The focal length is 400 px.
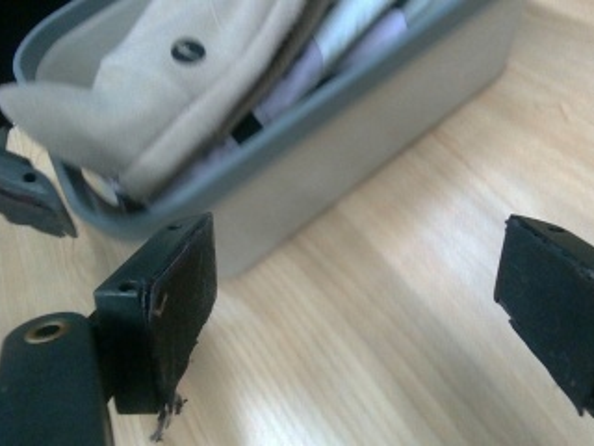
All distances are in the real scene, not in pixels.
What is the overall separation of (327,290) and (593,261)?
15.6 centimetres

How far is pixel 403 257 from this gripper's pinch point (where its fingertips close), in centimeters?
11.3

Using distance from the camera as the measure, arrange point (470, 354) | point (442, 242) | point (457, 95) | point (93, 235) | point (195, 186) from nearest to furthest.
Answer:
point (195, 186) → point (470, 354) → point (442, 242) → point (457, 95) → point (93, 235)

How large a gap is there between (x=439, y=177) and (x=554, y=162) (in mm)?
62

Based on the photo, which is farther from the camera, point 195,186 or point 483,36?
point 483,36

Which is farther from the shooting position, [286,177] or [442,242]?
[442,242]

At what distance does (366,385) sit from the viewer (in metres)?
0.191

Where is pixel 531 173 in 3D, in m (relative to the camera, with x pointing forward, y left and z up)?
(0.217, -0.131, 0.027)

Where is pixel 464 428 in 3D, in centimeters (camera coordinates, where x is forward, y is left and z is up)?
(17.2, -7.3, -9.0)

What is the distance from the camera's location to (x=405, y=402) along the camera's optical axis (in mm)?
183

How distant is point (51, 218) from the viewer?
0.120m

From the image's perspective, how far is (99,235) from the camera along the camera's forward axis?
0.279m

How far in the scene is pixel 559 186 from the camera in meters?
0.209

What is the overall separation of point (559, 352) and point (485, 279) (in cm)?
13.2

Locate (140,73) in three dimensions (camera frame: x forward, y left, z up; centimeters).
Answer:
(17.8, 6.8, 6.5)

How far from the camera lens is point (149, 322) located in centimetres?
6.5

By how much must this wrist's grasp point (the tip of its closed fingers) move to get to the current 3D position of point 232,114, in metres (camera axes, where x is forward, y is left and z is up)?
(0.073, 0.043, 0.056)

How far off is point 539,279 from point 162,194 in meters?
0.148

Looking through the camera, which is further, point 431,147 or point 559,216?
point 431,147

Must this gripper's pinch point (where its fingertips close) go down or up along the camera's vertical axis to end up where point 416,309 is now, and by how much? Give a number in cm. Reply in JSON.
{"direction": "down", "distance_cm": 3.7}

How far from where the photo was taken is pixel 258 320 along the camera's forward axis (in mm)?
221

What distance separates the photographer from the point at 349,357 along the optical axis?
0.199 metres

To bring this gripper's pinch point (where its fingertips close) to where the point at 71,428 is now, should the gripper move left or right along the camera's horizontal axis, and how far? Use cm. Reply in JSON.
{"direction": "left", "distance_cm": 4.0}

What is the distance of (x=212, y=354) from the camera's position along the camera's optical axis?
0.220 meters

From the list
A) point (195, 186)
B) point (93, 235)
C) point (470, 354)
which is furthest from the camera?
point (93, 235)

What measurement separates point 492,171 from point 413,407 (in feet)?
0.442
